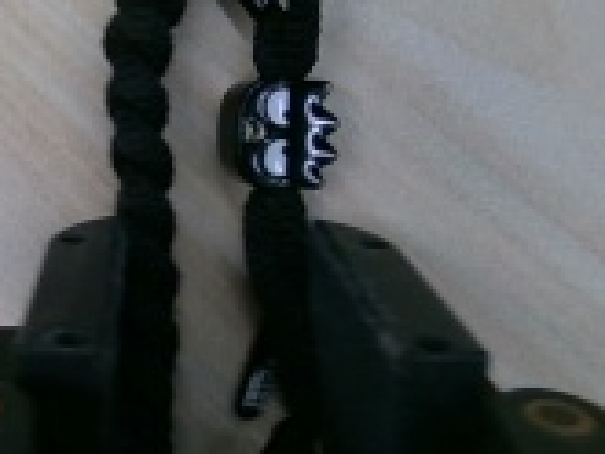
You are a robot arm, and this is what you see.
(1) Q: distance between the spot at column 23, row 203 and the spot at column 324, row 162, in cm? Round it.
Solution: ~4 centimetres.
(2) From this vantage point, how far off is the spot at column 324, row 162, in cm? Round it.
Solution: ~10 centimetres.
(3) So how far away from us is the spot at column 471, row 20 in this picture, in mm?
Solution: ~116 millimetres.
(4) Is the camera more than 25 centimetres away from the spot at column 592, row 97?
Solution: No.
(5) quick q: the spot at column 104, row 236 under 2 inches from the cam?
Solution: No.
